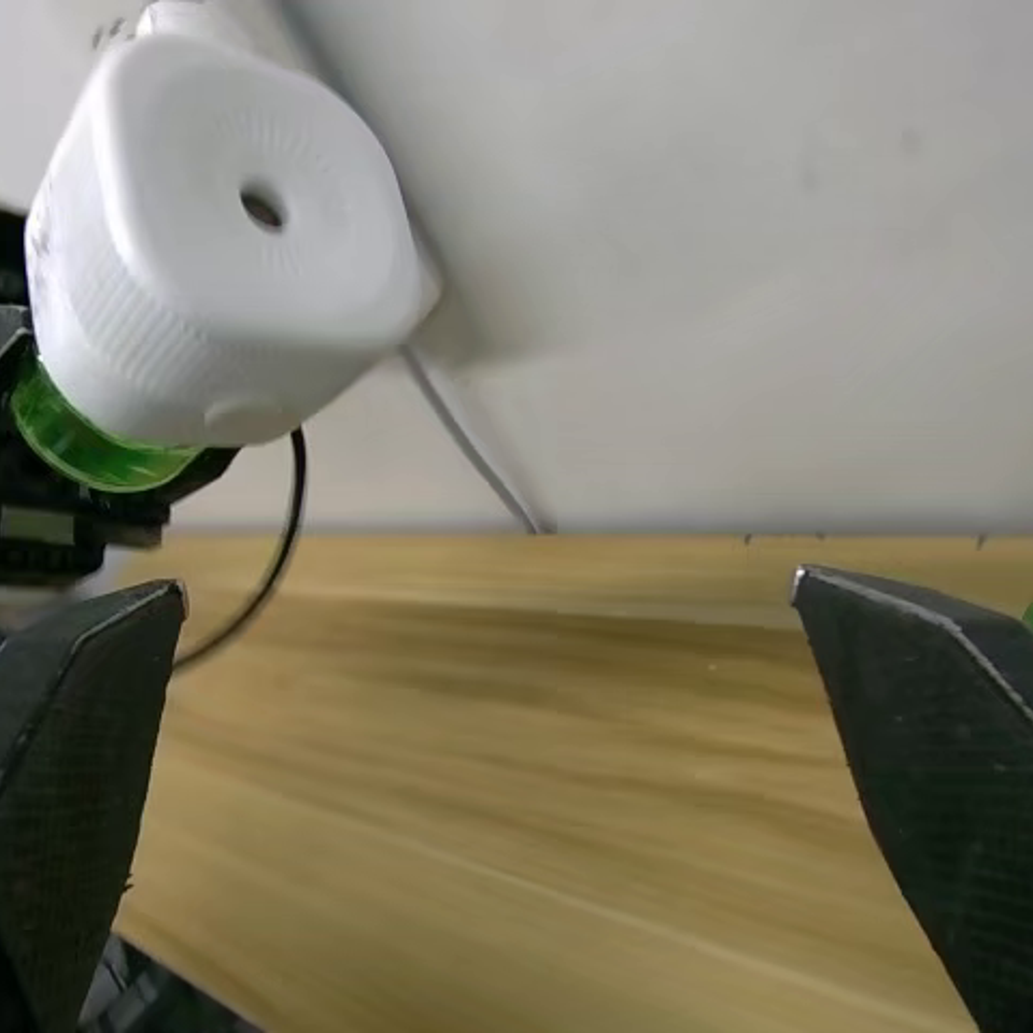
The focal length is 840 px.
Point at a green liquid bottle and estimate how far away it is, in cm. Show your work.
Position in the image: (72, 446)
Edges: (12, 397), (167, 481)
Size in pixels = √((167 − 12)² + (481 − 397)²) = 176 px
True size ≈ 3.9 cm
Depth = focal length × true size ÷ size in pixels = 840 × 3.9 ÷ 176 = 18.6 cm
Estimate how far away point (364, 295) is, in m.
0.120
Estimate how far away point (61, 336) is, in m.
0.119
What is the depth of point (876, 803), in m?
0.085
